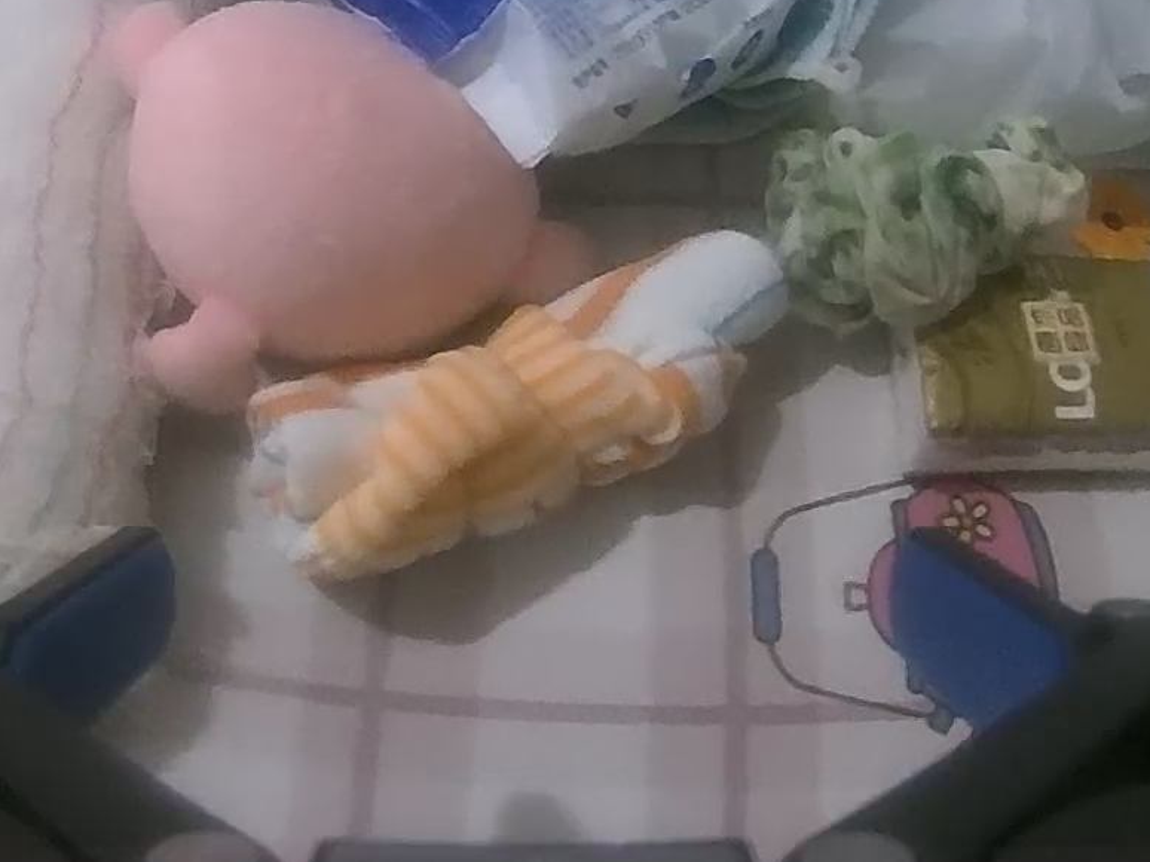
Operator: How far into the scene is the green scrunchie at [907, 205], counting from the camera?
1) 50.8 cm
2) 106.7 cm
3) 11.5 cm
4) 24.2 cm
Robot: 4
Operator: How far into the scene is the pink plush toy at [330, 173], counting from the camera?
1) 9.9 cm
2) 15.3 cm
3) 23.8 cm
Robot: 3
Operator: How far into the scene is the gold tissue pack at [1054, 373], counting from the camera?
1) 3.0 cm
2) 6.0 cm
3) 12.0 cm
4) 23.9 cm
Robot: 4
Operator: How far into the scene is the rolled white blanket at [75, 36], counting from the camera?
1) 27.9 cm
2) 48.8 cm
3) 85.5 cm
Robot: 1
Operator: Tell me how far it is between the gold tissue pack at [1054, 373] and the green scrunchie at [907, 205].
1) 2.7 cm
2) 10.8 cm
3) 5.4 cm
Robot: 3
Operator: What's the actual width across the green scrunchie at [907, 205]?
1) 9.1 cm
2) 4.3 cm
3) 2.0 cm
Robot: 2
